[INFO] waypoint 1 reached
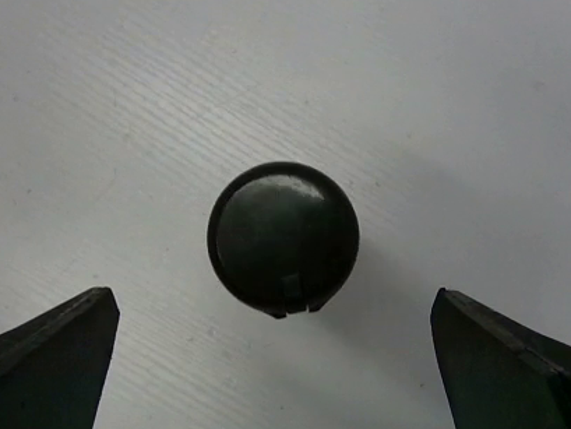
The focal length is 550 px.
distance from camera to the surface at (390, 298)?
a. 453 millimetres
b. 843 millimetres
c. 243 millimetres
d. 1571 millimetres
c
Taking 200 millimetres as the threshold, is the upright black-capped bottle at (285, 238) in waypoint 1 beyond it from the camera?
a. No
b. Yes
a
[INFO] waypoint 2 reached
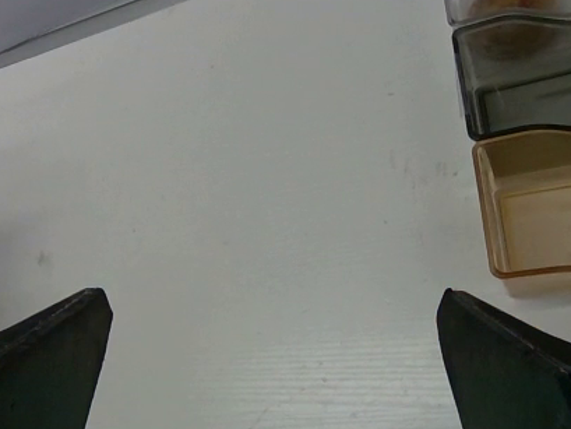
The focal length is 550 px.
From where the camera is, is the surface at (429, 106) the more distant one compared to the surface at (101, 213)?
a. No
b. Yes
a
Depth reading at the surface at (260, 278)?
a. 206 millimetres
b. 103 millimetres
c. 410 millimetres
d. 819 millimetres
c
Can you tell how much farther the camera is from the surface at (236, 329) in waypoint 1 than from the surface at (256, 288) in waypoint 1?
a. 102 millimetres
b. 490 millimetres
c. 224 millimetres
a
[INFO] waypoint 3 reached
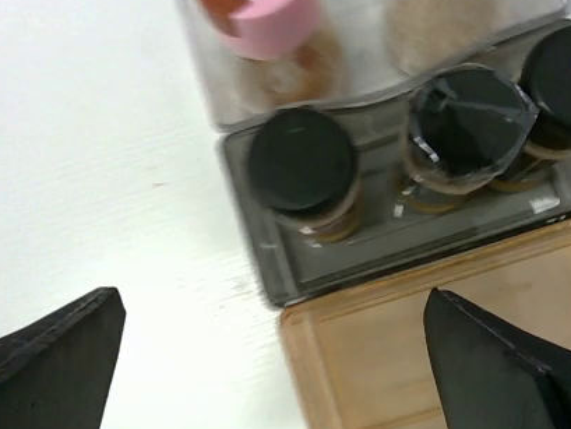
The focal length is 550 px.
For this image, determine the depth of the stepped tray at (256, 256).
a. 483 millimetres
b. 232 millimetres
b
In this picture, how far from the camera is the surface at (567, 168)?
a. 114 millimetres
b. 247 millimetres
b
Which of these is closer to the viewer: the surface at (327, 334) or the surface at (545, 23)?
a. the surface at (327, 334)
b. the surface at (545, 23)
b
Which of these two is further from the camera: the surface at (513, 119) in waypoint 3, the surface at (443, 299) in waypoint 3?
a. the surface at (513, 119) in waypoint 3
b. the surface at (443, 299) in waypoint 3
a
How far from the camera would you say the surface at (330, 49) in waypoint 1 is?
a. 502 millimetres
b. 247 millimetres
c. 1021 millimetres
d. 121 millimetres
b
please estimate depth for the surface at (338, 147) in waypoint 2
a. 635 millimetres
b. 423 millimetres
b
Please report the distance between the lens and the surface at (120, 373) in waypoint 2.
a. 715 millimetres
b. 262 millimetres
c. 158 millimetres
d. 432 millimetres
d
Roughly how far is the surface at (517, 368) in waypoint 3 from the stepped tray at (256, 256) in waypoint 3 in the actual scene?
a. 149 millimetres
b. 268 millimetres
a
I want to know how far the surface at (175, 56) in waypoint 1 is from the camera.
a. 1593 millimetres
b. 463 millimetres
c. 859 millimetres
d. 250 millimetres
d
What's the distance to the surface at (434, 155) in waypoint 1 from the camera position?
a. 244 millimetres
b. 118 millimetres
a
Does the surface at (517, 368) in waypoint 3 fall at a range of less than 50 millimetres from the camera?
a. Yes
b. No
b
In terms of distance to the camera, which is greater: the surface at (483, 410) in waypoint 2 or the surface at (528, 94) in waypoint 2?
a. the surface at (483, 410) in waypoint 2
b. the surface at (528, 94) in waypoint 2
b
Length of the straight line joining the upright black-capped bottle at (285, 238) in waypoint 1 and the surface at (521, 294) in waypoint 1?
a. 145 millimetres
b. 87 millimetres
a
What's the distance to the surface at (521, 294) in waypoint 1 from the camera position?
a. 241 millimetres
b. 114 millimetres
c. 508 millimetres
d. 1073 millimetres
a
